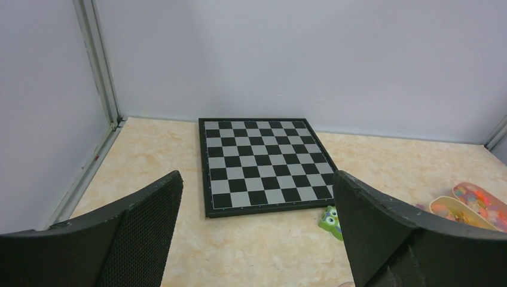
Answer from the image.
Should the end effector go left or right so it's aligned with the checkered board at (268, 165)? Right.
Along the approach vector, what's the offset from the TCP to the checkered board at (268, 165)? 0.264 metres.
